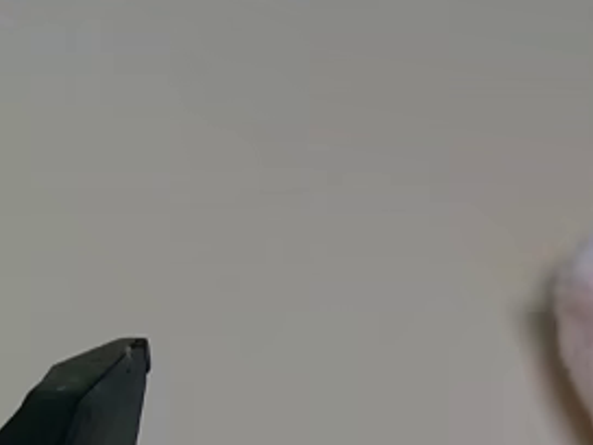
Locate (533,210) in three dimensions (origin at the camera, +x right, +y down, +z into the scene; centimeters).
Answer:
(8.0, -0.3, 29.2)

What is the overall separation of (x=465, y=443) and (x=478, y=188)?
10.7 centimetres

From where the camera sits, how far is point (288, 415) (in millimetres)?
218

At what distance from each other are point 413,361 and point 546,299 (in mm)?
52

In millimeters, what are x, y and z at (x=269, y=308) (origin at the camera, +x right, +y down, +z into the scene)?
(-8, 25, 245)

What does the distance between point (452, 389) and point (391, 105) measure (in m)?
0.132

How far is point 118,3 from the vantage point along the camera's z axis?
1.168 ft

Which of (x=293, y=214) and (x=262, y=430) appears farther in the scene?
(x=293, y=214)

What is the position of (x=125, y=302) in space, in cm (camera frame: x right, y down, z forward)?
(-4.8, 2.3, 24.1)

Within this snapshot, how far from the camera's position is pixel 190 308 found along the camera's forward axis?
242 millimetres

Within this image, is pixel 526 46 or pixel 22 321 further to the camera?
pixel 526 46

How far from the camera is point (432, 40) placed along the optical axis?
365 mm

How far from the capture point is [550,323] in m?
0.251

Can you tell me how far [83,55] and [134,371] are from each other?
9.21 inches

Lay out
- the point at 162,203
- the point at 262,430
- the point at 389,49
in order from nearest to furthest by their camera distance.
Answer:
the point at 262,430, the point at 162,203, the point at 389,49

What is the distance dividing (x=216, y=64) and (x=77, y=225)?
101mm

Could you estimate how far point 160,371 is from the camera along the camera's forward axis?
224 millimetres

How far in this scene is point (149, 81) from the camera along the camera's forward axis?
0.320 meters

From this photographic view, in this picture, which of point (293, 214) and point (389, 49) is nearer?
point (293, 214)

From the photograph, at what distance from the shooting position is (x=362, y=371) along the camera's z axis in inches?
9.11

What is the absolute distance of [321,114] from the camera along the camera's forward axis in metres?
0.317

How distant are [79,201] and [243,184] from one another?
0.052 m

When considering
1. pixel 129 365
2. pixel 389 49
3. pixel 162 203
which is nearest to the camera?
pixel 129 365
